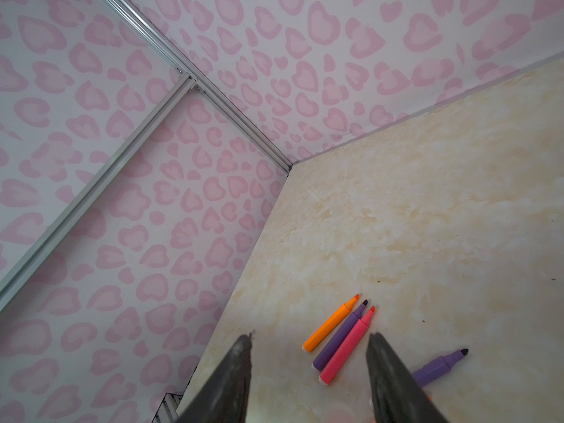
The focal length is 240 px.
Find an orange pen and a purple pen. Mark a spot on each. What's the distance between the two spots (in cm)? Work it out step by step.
Orange pen: pixel (329, 325), depth ≈ 36.9 cm
Purple pen: pixel (331, 347), depth ≈ 34.5 cm
Gap across the image ≈ 1.9 cm
Depth gap = 36.9 − 34.5 = 2.4 cm
Straight-line distance = √(gap across the image² + depth gap²) = √(1.9² + 2.4²) = 3.1 cm
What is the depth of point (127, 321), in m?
0.58
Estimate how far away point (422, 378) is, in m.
0.25
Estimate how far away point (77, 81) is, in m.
0.55
